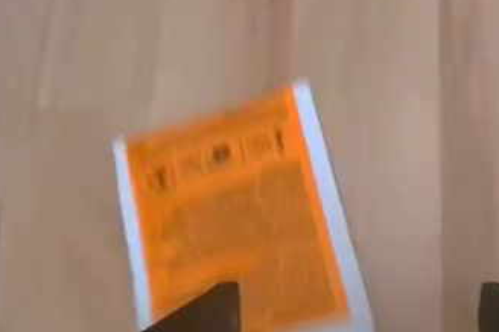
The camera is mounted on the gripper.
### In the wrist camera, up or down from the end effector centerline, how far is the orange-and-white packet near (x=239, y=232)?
up 0.005 meters

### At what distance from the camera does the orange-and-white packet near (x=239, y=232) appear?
0.136 meters

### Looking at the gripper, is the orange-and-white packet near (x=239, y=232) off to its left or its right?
left

